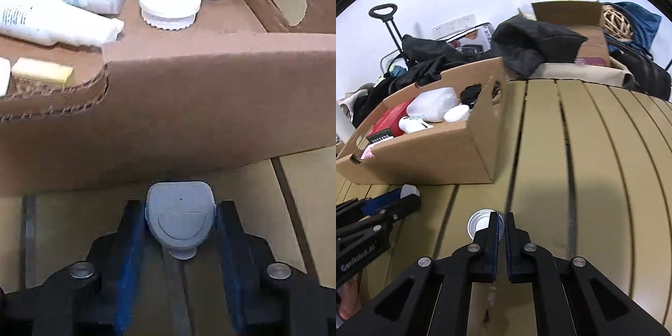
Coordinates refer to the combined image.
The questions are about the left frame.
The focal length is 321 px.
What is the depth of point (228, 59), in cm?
8.9
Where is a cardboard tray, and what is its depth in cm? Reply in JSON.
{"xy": [89, 131], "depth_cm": 10.0}
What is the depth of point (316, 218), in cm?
13.8
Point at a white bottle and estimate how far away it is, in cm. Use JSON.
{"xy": [41, 18], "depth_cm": 16.3}
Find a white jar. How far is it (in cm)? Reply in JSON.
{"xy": [170, 4], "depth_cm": 19.3}
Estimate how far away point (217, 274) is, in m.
0.118
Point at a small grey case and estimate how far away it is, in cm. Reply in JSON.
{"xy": [181, 220], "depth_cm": 11.8}
